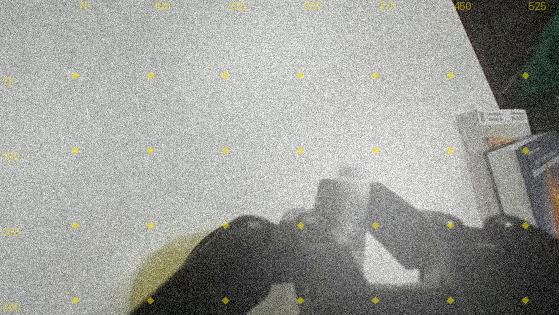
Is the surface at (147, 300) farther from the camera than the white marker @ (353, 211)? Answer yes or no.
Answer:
No.
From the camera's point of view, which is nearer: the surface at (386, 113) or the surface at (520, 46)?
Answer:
surface at (386, 113)
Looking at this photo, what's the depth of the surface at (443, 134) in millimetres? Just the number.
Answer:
551
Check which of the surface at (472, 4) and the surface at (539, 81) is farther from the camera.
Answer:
surface at (472, 4)
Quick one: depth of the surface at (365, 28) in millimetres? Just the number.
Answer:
481
